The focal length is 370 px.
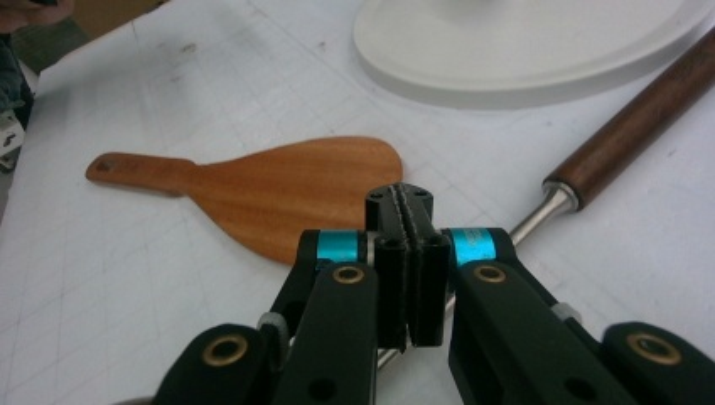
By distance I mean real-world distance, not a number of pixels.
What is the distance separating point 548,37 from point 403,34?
0.086m

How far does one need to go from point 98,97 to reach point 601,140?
1.307ft

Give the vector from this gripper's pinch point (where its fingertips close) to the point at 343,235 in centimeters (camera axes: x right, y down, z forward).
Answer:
(-1.2, 0.1, -3.5)

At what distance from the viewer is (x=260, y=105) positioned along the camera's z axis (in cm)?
24.9

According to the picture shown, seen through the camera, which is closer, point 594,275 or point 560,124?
point 594,275

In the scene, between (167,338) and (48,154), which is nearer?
(167,338)

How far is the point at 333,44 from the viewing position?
27.4 centimetres

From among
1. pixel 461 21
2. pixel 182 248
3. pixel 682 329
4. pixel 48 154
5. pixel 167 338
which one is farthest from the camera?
pixel 48 154

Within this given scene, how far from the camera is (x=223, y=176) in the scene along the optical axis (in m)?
0.201

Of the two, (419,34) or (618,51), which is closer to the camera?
(618,51)

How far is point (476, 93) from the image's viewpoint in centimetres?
18.2

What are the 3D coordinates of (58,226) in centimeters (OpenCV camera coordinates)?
(-18.9, 1.6, 22.9)

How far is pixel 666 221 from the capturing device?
0.414 feet

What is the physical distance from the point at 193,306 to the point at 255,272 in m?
0.031

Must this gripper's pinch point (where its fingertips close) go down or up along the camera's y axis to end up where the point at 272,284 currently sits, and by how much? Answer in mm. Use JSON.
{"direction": "down", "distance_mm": 29}

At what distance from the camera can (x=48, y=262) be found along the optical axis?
0.209m

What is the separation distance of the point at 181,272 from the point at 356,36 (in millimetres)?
185

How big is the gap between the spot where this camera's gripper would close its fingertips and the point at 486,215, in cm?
5.6

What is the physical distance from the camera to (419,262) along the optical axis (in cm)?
7.0

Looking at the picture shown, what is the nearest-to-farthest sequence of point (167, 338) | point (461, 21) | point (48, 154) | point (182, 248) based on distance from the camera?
point (167, 338), point (182, 248), point (461, 21), point (48, 154)

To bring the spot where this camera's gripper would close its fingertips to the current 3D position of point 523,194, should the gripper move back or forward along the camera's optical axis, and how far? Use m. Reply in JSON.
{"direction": "forward", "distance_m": 0.036}

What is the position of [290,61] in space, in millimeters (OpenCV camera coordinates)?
(-51, -105, 275)

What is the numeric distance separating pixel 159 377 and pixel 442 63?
20.1 cm

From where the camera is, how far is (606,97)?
0.168 metres

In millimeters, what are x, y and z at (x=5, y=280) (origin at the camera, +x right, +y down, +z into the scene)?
(-203, 46, 210)

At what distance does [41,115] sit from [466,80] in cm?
40.1

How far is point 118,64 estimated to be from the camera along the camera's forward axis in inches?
14.95
